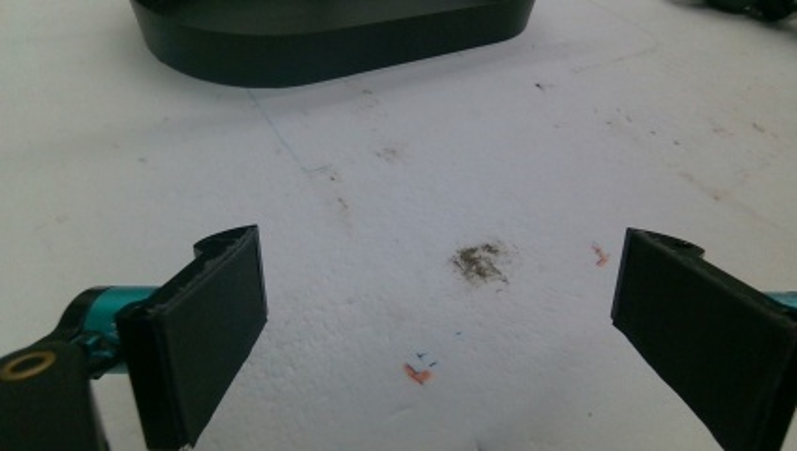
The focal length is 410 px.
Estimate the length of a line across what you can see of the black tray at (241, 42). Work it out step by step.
True size: about 22.5 cm
Edges: (147, 43), (495, 43)
Size in the image = 495 - 147 = 348 px
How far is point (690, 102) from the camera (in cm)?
27.8
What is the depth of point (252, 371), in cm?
13.0
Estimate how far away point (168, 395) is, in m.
0.062
